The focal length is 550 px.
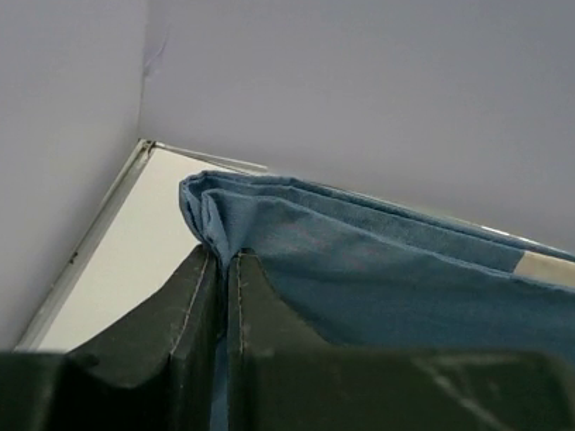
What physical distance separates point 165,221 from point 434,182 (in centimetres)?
41.1

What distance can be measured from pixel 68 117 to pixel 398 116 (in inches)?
17.53

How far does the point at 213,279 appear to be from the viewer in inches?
4.61

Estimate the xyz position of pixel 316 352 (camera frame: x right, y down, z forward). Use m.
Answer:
(0.002, 0.009, 0.035)

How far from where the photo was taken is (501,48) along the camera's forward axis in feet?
2.268

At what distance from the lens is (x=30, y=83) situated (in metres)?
0.501

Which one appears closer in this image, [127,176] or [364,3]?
[364,3]

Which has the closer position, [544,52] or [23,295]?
[23,295]

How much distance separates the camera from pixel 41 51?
0.503 m

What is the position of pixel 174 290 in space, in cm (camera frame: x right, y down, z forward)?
(-2.2, 1.5, 10.6)

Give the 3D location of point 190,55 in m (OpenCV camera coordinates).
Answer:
(-0.139, -0.229, 0.773)

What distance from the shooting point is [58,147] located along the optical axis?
1.970 feet

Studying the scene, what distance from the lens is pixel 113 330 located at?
0.087 m

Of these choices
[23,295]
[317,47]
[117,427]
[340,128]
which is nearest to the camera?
[117,427]

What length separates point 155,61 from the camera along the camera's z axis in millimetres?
788

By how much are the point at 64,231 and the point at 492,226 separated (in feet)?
2.116

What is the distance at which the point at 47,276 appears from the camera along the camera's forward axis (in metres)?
0.673

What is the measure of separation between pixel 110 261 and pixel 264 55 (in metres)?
0.347

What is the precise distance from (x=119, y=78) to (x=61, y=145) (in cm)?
15.6

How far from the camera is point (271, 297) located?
0.338 ft

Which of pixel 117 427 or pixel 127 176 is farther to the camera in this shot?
pixel 127 176

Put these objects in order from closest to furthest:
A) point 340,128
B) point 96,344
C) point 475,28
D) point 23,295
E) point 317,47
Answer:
1. point 96,344
2. point 23,295
3. point 475,28
4. point 317,47
5. point 340,128

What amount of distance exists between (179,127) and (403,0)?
391 millimetres
